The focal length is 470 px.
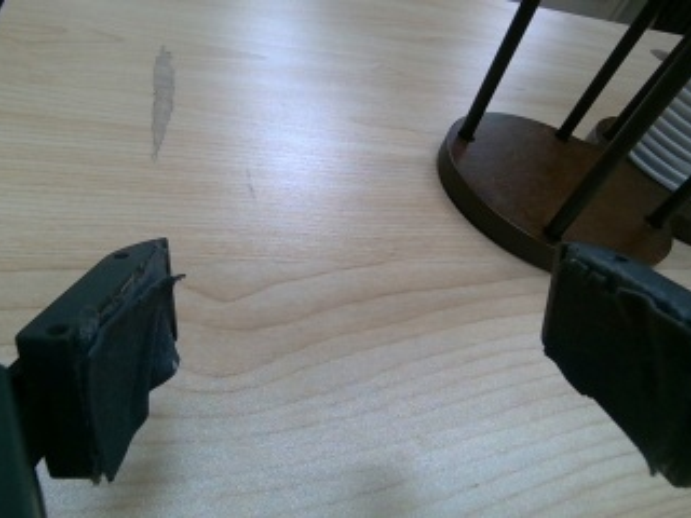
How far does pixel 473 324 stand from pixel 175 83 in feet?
0.544

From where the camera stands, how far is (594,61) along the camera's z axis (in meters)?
0.407

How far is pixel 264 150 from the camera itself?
0.194m

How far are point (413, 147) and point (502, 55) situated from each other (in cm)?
5.5

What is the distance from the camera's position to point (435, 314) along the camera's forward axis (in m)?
0.159

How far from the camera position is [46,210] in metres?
0.142

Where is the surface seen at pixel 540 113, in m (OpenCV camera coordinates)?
(0.121, -0.091, 0.300)

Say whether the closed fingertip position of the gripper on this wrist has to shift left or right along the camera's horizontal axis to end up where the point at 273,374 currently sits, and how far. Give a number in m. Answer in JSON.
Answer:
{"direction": "left", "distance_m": 0.021}

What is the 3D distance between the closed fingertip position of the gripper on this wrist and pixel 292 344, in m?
0.032

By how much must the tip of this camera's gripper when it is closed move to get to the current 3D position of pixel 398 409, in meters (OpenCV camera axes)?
(0.013, 0.034, 0.017)

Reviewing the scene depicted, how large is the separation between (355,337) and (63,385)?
0.093 metres

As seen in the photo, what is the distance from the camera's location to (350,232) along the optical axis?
174 millimetres

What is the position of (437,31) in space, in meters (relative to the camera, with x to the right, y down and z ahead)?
(0.068, -0.169, 0.352)

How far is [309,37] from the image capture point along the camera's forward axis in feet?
0.927

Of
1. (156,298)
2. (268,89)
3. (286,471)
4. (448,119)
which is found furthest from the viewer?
(448,119)

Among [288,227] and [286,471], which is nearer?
[286,471]

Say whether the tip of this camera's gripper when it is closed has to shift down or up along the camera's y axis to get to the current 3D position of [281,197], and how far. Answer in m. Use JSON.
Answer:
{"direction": "up", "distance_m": 0.031}

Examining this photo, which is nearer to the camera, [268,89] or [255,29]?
[268,89]

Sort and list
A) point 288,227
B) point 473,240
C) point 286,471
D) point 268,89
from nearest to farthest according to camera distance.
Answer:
point 286,471 → point 288,227 → point 473,240 → point 268,89

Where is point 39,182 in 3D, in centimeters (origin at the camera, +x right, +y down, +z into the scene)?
(-10.2, -2.6, 14.8)

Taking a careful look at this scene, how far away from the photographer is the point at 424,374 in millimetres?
141

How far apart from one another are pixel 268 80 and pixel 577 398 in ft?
0.629

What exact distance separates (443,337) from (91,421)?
4.43 inches

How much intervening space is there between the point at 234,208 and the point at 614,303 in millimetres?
122

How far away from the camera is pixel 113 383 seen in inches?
2.67

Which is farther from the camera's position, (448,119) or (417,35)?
(417,35)

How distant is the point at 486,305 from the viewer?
169 millimetres
